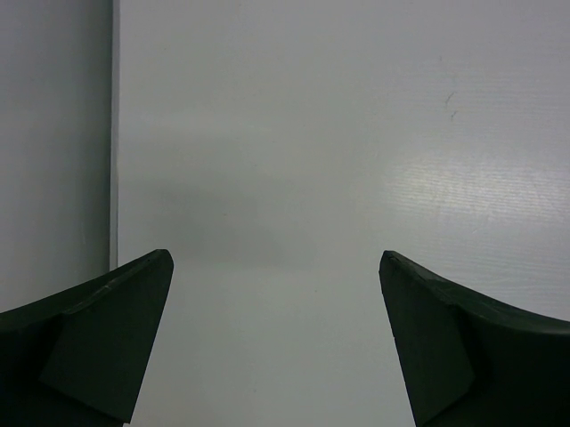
Is it more than 80 cm from the camera to the spot at 204,387? Write 1 for yes and 0 for no. Answer: 0
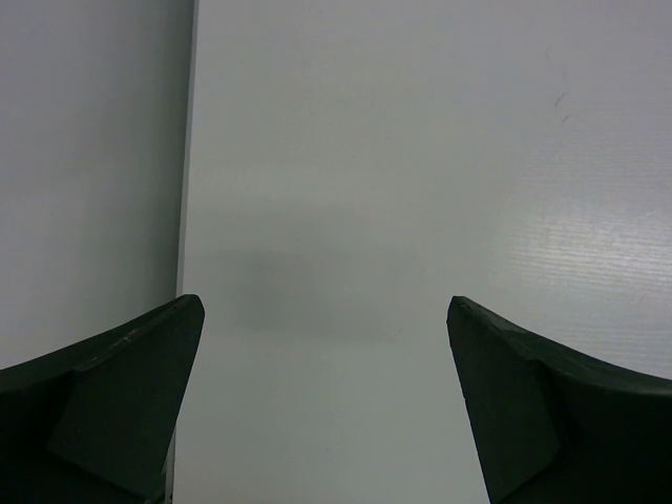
Is it more than 26 cm from the camera to the spot at 315,488? Write 1 for yes and 0 for no. Answer: 1
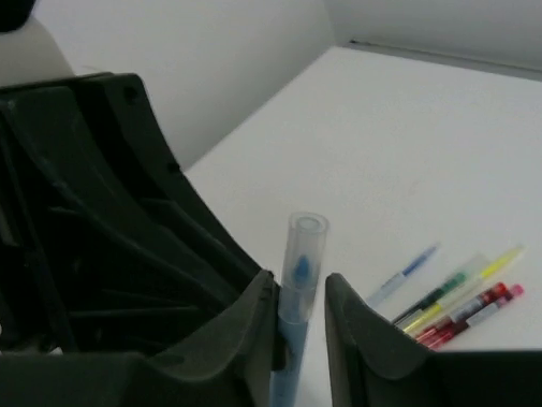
Is it more than 6 cm from the camera to the spot at 3,113? Write 1 for yes and 0 for no. Answer: 1
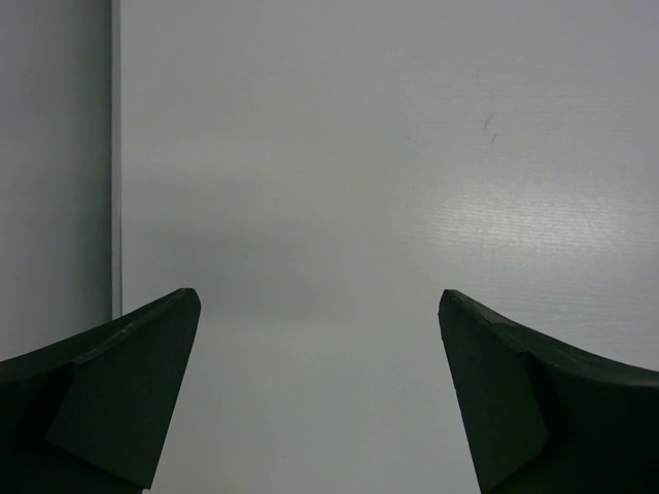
Is it more than 20 cm from the camera to the spot at 286,71? Write 1 for yes and 0 for no. Answer: 1
